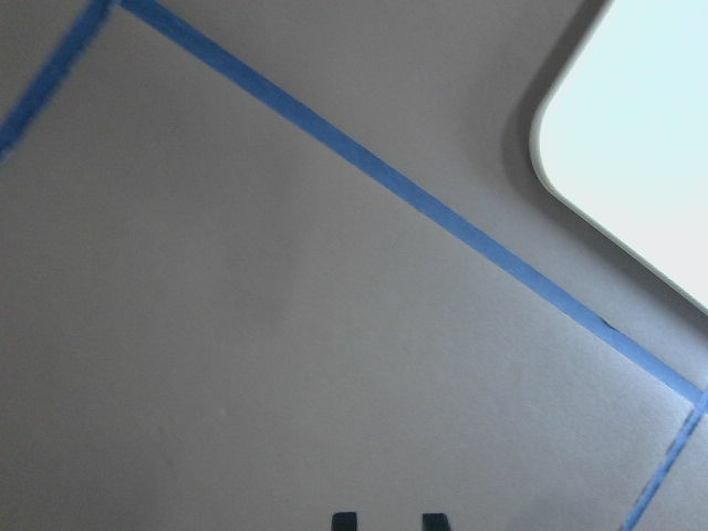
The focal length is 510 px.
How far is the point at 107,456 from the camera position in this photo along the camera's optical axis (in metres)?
0.220

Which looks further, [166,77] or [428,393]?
[428,393]

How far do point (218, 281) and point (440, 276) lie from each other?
0.349ft

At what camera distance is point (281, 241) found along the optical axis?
22.9cm

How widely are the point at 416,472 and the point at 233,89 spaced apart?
0.205 m

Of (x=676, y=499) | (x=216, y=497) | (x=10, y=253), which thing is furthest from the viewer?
(x=676, y=499)

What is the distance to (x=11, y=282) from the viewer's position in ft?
0.656

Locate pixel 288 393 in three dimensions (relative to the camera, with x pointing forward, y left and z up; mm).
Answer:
(239, 31, -58)

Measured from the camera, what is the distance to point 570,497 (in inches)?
11.72

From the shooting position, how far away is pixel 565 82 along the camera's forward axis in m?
0.255

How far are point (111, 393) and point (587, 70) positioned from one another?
0.271 m

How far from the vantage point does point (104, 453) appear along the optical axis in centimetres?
21.9

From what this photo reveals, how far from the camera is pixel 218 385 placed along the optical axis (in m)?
0.230

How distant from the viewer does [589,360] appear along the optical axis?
0.288 m

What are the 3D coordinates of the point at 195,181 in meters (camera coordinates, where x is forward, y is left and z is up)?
(0.215, 0.066, 0.036)

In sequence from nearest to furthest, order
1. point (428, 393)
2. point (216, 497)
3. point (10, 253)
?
point (10, 253) < point (216, 497) < point (428, 393)

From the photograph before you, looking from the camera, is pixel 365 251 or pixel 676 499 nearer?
pixel 365 251

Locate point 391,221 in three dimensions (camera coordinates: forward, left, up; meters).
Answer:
(0.243, -0.017, 0.022)

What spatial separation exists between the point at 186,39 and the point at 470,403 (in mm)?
216

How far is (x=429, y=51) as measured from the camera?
236mm

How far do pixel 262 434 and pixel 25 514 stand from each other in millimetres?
101

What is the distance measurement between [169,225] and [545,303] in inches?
7.57
